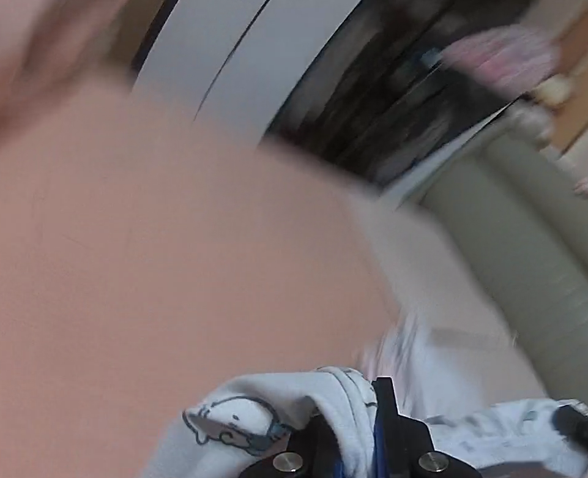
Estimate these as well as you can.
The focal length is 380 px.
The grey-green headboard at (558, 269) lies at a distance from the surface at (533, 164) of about 0.40 m.
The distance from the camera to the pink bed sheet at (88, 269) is 0.52 m.
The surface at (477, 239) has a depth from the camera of 1.14 m.
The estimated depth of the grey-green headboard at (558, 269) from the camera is 0.89 m.
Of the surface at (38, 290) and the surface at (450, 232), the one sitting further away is the surface at (450, 232).
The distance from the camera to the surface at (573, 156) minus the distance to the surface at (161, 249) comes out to 0.38 m.
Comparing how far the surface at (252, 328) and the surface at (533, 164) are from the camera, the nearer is the surface at (252, 328).
